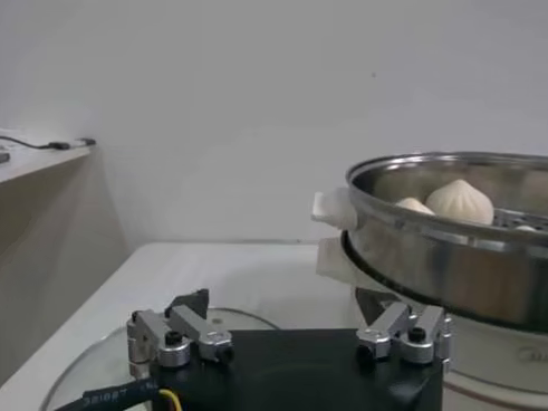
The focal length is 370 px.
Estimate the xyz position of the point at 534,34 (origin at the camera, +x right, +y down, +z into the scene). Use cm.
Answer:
(42.4, -28.0, 60.7)

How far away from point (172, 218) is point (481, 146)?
613 millimetres

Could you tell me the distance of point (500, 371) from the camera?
0.274 m

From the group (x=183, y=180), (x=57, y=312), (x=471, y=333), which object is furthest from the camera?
(x=57, y=312)

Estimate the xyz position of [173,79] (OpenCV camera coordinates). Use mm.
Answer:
(-188, -234, 680)

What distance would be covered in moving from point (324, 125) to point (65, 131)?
51.7 cm

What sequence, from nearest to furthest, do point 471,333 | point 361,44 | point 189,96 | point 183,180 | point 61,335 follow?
point 471,333, point 61,335, point 361,44, point 189,96, point 183,180

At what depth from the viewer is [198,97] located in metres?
0.687

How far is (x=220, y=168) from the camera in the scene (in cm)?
72.6

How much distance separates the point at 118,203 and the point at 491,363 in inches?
27.89

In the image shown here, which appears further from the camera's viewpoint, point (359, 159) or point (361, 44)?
point (359, 159)

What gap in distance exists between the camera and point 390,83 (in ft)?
2.127

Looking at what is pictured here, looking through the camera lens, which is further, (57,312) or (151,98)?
(57,312)

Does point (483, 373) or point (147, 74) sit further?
point (147, 74)

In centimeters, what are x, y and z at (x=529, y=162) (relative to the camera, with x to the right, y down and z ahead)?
(31.2, -5.3, 45.3)

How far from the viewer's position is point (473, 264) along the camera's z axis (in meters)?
0.255

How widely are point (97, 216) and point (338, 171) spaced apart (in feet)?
1.701

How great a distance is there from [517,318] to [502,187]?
0.871ft

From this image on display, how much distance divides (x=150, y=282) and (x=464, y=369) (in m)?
0.489

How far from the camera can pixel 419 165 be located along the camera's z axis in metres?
0.475

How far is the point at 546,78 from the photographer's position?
625mm

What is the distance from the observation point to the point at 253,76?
0.667 meters

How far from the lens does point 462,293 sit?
0.874 feet
